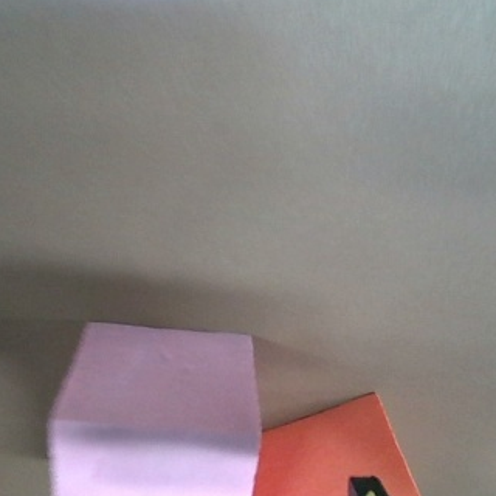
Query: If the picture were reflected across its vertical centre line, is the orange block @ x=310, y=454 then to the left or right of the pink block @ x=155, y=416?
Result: left
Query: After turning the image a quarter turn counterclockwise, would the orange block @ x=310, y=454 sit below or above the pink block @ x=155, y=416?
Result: above
